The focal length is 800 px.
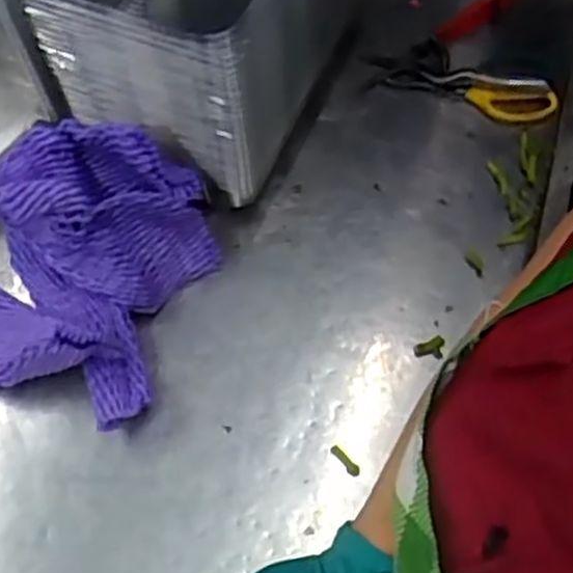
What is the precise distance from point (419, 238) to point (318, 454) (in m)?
0.209

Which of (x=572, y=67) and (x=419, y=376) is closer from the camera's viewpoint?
(x=419, y=376)

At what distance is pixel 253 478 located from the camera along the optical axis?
60.6 cm

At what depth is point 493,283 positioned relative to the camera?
2.203 ft

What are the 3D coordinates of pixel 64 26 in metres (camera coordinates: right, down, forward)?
(-0.142, -0.167, 0.518)

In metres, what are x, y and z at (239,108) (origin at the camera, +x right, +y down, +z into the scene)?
(-0.031, -0.116, 0.523)

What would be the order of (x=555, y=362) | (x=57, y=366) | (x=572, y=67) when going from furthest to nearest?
(x=572, y=67), (x=57, y=366), (x=555, y=362)

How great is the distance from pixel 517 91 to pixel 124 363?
433 mm

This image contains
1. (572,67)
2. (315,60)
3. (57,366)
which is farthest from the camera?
(572,67)

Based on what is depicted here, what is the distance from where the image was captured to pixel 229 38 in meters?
0.482

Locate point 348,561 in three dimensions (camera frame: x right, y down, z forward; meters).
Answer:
(0.041, 0.180, 0.532)

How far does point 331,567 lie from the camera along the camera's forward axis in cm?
54.2

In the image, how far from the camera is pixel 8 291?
0.682m

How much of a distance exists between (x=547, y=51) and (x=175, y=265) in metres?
0.411

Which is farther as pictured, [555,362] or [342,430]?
[342,430]

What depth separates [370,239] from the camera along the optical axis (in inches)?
27.29

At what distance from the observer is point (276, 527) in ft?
1.945

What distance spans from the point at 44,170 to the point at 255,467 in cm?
27.9

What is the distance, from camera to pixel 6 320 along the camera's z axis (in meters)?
0.634

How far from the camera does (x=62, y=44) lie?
1.755 ft

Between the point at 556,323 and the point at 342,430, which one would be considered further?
the point at 342,430

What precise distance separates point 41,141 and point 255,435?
0.913 feet

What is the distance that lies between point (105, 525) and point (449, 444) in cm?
36.4
